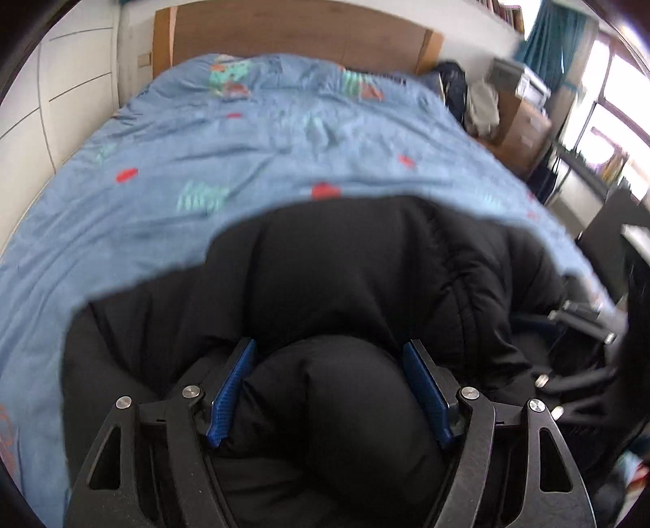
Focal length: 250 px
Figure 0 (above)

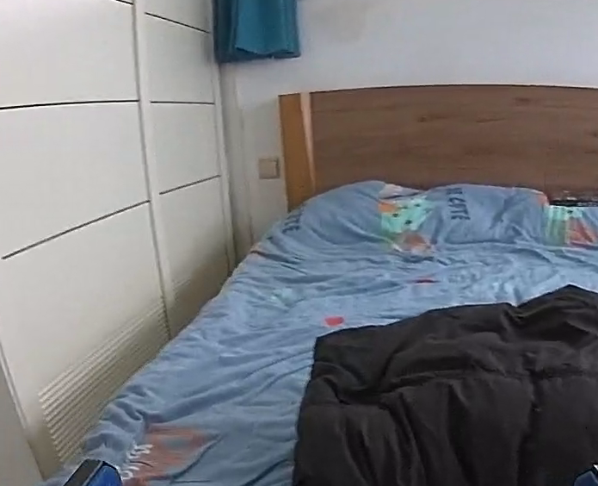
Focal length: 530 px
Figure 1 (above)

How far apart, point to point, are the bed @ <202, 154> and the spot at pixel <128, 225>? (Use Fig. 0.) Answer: ~17.9 cm
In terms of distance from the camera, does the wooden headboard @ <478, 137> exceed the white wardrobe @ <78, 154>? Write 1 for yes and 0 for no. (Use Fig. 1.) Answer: 1
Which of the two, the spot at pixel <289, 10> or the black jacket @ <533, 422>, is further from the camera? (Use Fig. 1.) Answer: The farther one is the spot at pixel <289, 10>.
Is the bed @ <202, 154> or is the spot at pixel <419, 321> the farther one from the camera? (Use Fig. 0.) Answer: the bed @ <202, 154>
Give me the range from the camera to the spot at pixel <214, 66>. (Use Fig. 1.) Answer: The spot at pixel <214, 66> sits about 200.9 cm away.
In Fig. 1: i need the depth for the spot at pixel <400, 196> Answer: The depth is 173.0 cm.
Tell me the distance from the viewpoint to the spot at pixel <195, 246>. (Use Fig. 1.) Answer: Looks like 183.2 cm.
